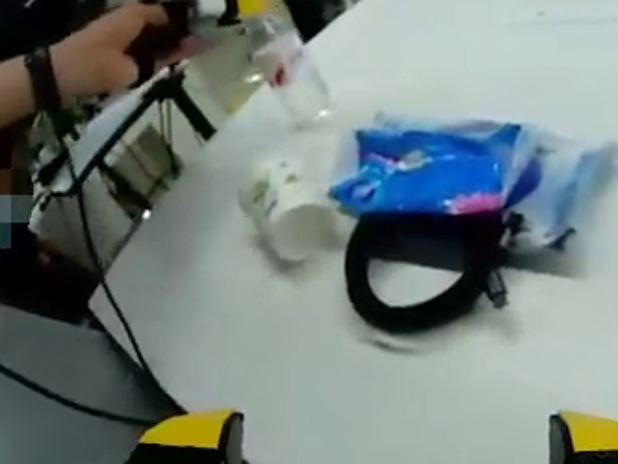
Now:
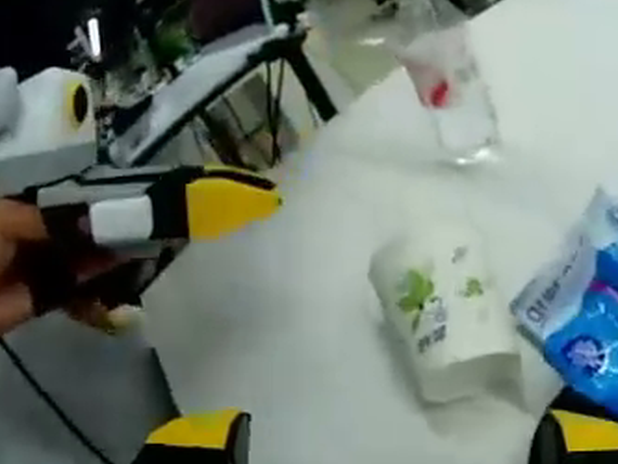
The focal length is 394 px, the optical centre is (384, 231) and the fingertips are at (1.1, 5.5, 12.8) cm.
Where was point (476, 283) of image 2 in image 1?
[293, 176]
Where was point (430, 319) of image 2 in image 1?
[268, 199]
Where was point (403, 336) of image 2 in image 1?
[265, 231]
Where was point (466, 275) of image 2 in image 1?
[287, 173]
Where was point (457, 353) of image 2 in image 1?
[282, 209]
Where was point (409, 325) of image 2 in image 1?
[263, 215]
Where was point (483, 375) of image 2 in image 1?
[318, 239]
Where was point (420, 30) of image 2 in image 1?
[263, 40]
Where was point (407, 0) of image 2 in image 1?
[248, 22]
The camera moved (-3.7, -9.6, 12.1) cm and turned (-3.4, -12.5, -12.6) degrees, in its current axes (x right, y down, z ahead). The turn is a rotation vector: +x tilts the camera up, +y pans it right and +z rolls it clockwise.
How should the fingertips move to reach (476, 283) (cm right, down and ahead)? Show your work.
Same point in image 1: (293, 176)
Lens distortion: small
Without the rotation = (293, 176) rotated by (3.4, 12.5, 12.6) degrees = (396, 145)
Parallax in y = 145 - 283 = -138 px
Pixels from centre = 145 - 231 = -86 px
Depth = (focal length · move down - pixels from centre · move ahead) / parallax = (394 · (-9.6) - (-86) · 12.1) / (-138) = (-3782.4 - (-1040.6)) / (-138) = -2741.8 / (-138) = 19.9 cm
Right of the camera ≈ 4.8 cm
Down from the camera ≈ 2.7 cm
From the fingertips = (right, down, depth) - fingertips = (4.8, 2.7, 19.9) - (1.1, 5.5, 12.8) = (3.7, -2.8, 7.1) cm
Between the fingers? no
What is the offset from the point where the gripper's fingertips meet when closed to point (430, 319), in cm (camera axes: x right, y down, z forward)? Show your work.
Same point in image 1: (268, 199)
Lens distortion: small
Without the rotation = (268, 199) rotated by (3.4, 12.5, 12.6) degrees = (368, 162)
Parallax in y = 162 - 319 = -157 px
Pixels from centre = 162 - 231 = -69 px
Depth = (focal length · move down - pixels from centre · move ahead) / parallax = (394 · (-9.6) - (-69) · 12.1) / (-157) = (-3782.4 - (-834.9)) / (-157) = -2947.5 / (-157) = 18.8 cm
Right of the camera ≈ 2.3 cm
Down from the camera ≈ 4.3 cm
From the fingertips = (right, down, depth) - fingertips = (2.3, 4.3, 18.8) - (1.1, 5.5, 12.8) = (1.2, -1.2, 6.0) cm
Between the fingers? no
